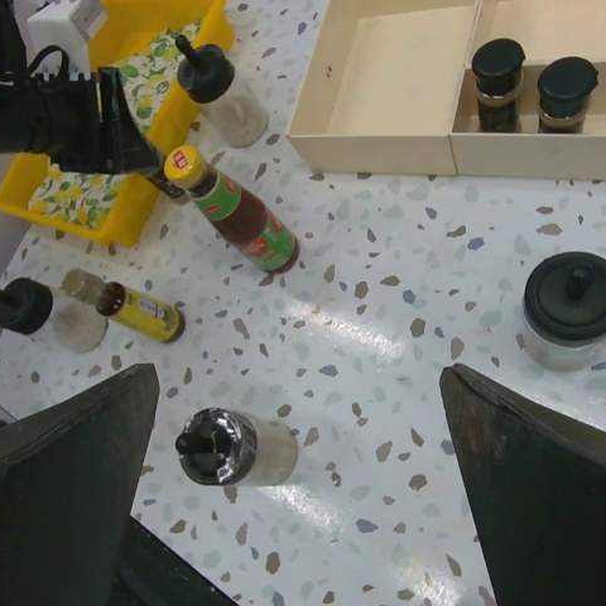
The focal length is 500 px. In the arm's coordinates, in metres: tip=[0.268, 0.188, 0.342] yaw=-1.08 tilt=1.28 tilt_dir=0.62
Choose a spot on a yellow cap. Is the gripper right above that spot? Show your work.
Yellow cap: pixel (186, 164)
Where the gripper would land: (448, 460)
Offset right in the image ≈ -0.153 m
Offset up in the image ≈ 0.213 m
Image right, in the arm's axes = (cos(yaw), sin(yaw)) = (cos(-1.08), sin(-1.08)) = (0.471, -0.882)
Image up, in the arm's axes = (-sin(yaw), cos(yaw)) = (0.882, 0.471)
Move = offset right * image right + offset up * image up = -0.153 * (0.471, -0.882) + 0.213 * (0.882, 0.471) = (0.116, 0.235) m
New position = tip + move = (0.268, 0.188) + (0.116, 0.235) = (0.384, 0.423) m
Distance to move = sqrt(0.116^2 + 0.235^2) = 0.262 m
Lined up (within 0.02 m)? 0.262 >= 0.02, so no
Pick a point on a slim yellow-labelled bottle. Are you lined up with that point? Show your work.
Slim yellow-labelled bottle: pixel (135, 309)
Where the gripper would land: (448, 460)
Offset right in the image ≈ -0.283 m
Offset up in the image ≈ 0.149 m
Image right, in the arm's axes = (cos(yaw), sin(yaw)) = (cos(-1.08), sin(-1.08)) = (0.471, -0.882)
Image up, in the arm's axes = (-sin(yaw), cos(yaw)) = (0.882, 0.471)
Move = offset right * image right + offset up * image up = -0.283 * (0.471, -0.882) + 0.149 * (0.882, 0.471) = (-0.002, 0.320) m
New position = tip + move = (0.268, 0.188) + (-0.002, 0.320) = (0.266, 0.508) m
Distance to move = sqrt((-0.002)^2 + 0.320^2) = 0.320 m
Lined up (within 0.02 m)? 0.320 >= 0.02, so no
